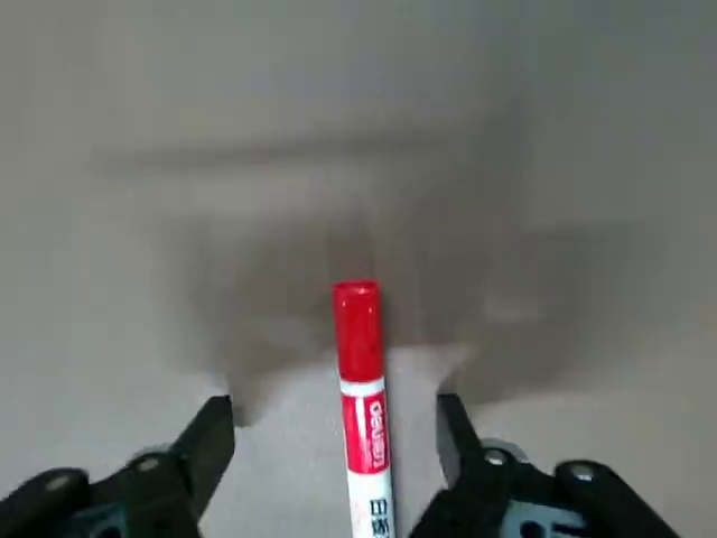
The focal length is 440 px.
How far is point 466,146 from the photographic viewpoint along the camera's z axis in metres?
0.14

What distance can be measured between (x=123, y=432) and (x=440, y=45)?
0.17 meters

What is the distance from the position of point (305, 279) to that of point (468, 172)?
6.3 cm

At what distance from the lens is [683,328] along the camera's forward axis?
136 mm

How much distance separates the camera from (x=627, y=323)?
0.450ft

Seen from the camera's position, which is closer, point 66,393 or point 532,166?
point 532,166

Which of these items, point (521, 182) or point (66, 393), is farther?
point (66, 393)

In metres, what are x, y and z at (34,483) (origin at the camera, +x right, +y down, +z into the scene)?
(-0.072, 0.047, 0.096)

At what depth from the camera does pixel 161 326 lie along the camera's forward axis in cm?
15.0

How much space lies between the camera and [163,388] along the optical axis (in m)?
0.15

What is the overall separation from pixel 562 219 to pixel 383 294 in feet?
0.20

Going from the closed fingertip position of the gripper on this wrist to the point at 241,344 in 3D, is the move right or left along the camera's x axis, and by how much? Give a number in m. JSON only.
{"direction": "left", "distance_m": 0.032}

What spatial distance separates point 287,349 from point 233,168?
0.205 ft

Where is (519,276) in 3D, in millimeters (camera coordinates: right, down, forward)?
(51, 2, 138)

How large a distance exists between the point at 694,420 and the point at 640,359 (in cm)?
2.7

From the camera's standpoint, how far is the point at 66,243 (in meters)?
0.15

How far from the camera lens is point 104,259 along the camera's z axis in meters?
0.15

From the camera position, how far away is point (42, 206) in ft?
0.49

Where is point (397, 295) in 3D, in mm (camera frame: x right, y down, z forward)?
(12, 8, 142)

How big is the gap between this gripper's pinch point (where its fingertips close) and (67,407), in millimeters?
98

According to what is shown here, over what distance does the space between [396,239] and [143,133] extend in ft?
0.30

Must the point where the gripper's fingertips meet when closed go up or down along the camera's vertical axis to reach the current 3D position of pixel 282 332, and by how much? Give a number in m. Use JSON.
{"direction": "up", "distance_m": 0.034}

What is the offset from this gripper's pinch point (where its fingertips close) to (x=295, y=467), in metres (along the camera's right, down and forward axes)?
(-0.014, 0.015, -0.003)

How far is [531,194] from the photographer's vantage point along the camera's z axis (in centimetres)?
13.5
